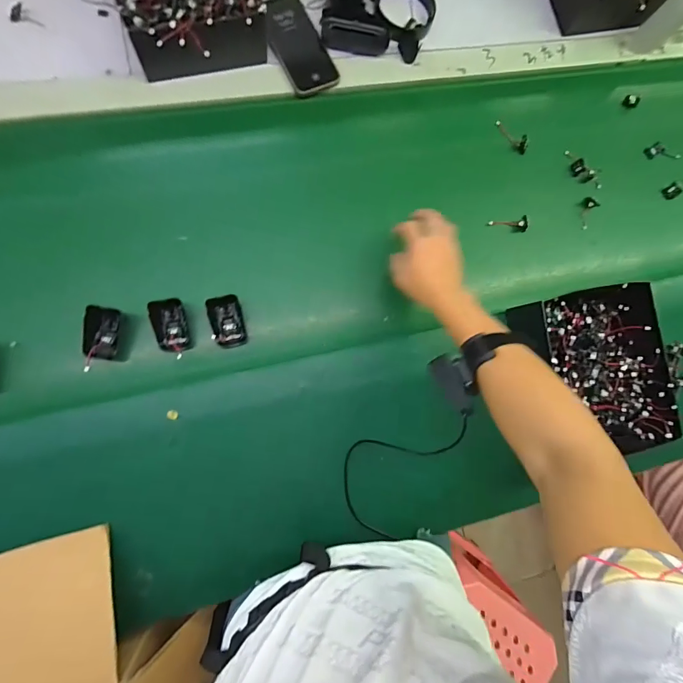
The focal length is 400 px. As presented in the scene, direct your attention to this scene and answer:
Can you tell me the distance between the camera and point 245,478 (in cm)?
77.9

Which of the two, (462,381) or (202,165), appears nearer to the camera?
(462,381)

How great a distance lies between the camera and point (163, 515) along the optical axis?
71.5 cm

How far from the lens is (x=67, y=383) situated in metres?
0.593

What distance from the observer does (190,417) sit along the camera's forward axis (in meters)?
0.736

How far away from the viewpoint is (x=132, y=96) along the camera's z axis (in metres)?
0.590

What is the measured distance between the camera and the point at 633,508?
0.279 meters

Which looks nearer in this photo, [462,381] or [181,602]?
[462,381]

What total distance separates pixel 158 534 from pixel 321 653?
51.2 centimetres

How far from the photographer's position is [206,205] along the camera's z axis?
774mm

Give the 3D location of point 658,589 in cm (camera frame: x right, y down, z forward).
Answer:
(16.9, 13.2, 21.1)

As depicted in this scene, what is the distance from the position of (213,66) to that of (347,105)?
1.036ft

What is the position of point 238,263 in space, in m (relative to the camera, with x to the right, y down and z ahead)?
(-0.221, -0.166, 0.848)

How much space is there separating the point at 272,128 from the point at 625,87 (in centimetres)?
65.1

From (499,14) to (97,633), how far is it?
3.937 ft

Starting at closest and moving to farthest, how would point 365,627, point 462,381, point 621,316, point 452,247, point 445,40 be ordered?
point 365,627
point 462,381
point 452,247
point 621,316
point 445,40

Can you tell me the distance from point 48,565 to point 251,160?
2.432ft

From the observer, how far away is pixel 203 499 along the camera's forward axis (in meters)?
0.748

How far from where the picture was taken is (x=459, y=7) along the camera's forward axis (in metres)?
0.685

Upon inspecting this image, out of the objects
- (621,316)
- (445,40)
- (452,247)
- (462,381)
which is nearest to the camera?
(462,381)

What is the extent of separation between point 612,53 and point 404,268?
64.5 cm

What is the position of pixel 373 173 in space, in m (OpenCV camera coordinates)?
(0.068, -0.359, 0.849)

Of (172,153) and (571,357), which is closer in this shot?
(571,357)
